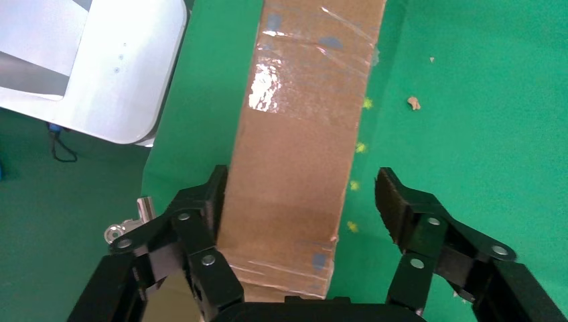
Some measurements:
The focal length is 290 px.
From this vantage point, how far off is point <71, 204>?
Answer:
44.5 in
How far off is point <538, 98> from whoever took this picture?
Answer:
14.2 in
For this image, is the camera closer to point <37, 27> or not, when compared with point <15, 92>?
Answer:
yes
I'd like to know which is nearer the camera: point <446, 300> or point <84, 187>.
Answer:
point <446, 300>
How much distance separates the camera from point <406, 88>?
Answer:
14.7 in
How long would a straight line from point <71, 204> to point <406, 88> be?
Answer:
50.1 in
